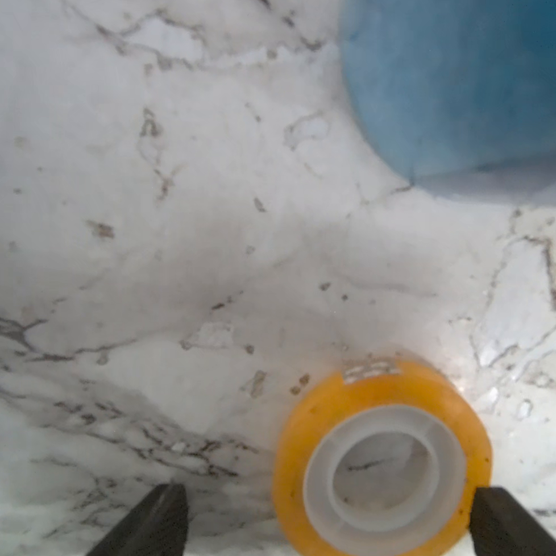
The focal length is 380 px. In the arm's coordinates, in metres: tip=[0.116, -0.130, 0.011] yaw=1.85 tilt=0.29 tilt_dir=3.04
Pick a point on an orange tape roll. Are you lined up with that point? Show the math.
Orange tape roll: at (381, 470)
Spot straight below the gripper: (327, 504)
Offset right in the image ≈ 0.014 m
Offset up in the image ≈ 0.005 m
Image right, in the arm's axes = (cos(yaw), sin(yaw)) = (cos(1.85), sin(1.85)) = (-0.276, 0.961)
Image up, in the arm's axes = (-sin(yaw), cos(yaw)) = (-0.961, -0.276)
Move = offset right · image right + offset up · image up = 0.014 · (-0.276, 0.961) + 0.005 · (-0.961, -0.276) = (-0.009, 0.012) m
Goal = tip + move = (0.116, -0.130) + (-0.009, 0.012) = (0.107, -0.118) m
Length of the move = √((-0.009)² + 0.012²) = 0.015 m
Lined up (within 0.02 m)? 0.015 < 0.02, so yes
